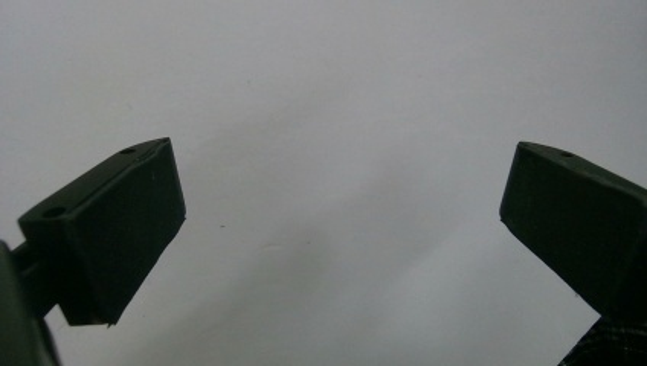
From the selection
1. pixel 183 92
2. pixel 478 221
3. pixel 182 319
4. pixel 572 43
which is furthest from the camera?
pixel 572 43

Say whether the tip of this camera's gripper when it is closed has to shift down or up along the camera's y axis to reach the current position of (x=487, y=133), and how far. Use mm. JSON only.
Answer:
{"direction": "up", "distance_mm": 23}

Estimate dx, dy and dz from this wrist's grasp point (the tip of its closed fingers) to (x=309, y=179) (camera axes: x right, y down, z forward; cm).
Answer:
(-1.2, 0.3, 6.0)

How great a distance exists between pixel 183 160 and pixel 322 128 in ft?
0.243

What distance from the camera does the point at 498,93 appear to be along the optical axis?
197mm

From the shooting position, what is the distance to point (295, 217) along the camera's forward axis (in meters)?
0.158

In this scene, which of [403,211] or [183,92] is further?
[183,92]

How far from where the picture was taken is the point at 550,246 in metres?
0.079

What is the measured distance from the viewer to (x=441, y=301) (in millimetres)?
145

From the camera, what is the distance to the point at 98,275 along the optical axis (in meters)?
0.060

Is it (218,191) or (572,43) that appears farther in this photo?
(572,43)

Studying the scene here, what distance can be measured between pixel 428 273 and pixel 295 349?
6.6 centimetres

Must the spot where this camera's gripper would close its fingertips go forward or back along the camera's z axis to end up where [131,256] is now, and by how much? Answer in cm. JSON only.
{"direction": "back", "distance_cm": 3.8}

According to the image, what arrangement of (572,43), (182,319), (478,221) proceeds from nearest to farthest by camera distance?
(182,319) < (478,221) < (572,43)

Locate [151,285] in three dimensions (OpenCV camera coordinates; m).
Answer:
(-0.074, 0.044, 0.142)

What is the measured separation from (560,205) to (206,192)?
141 millimetres

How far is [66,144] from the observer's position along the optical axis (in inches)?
6.68

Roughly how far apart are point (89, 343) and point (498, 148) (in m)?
0.212

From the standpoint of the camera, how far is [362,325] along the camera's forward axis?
13.9cm

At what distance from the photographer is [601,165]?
178mm

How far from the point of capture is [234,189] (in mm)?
163

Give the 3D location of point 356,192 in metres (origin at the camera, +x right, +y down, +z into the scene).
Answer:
(0.016, 0.005, 0.165)

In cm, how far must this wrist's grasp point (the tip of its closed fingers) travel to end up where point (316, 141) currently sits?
7.2

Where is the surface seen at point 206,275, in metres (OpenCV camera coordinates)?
(-0.051, 0.040, 0.145)

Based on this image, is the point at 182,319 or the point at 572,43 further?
the point at 572,43

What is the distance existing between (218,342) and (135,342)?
3.3 centimetres

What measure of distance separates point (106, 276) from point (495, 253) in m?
0.154
